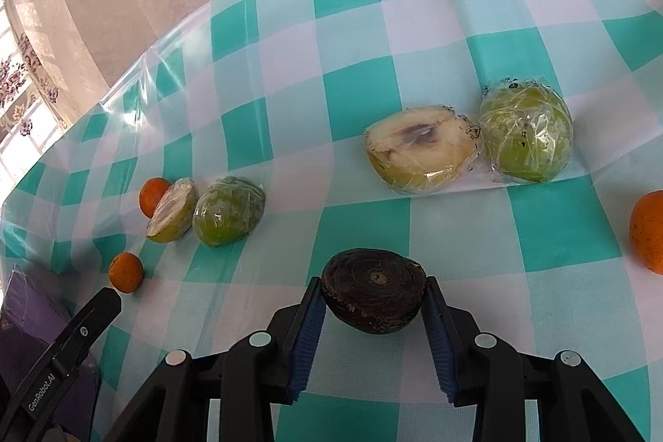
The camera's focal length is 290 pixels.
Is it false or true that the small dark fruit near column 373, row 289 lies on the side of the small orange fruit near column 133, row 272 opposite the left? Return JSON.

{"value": "true"}

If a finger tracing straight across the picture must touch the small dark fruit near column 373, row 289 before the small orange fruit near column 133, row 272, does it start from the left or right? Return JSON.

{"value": "right"}

